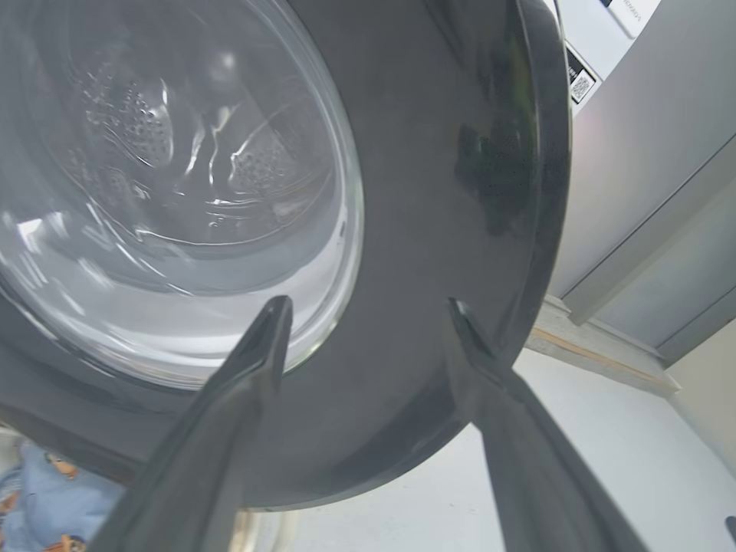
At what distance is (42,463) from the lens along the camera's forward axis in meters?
0.378

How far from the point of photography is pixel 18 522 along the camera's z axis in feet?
1.138

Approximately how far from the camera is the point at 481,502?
0.875 metres

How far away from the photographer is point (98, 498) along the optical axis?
365 mm

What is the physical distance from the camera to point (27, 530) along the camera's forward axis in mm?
340
